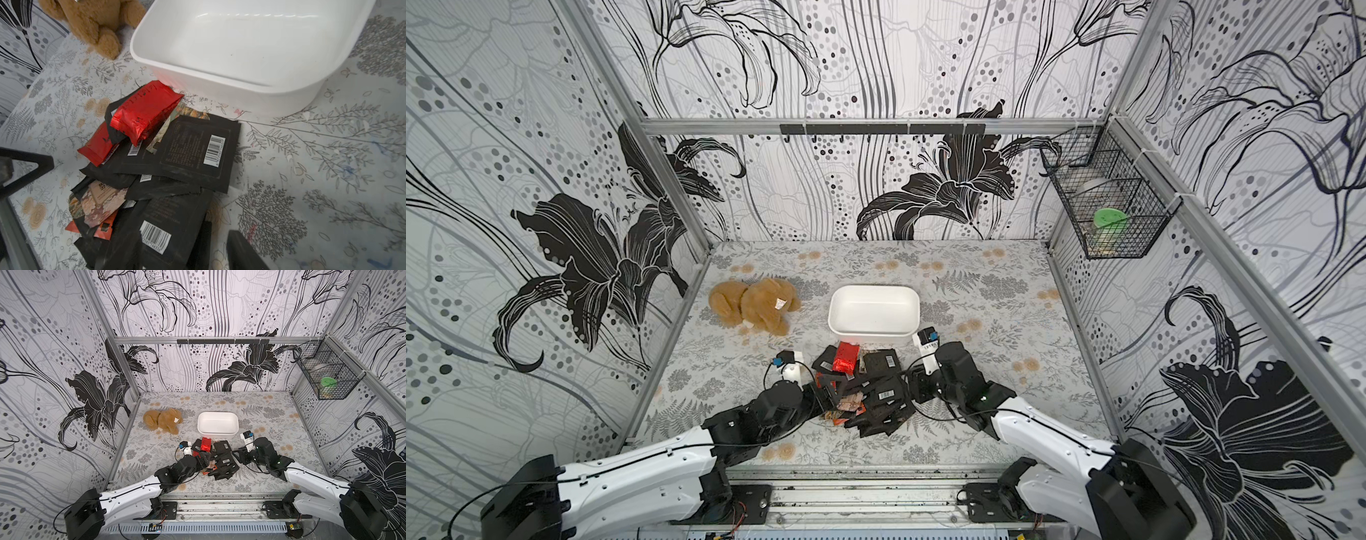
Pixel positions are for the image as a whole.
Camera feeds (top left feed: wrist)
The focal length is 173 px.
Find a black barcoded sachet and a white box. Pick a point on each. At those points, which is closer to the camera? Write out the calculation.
Black barcoded sachet: at (169, 227), depth ≈ 15.9 cm
White box: at (247, 41), depth ≈ 23.9 cm
Comparison: 15.9 < 23.9
Closer to the camera: black barcoded sachet
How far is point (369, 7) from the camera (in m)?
0.126
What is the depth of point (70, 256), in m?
0.235
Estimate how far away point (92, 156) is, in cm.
25.0
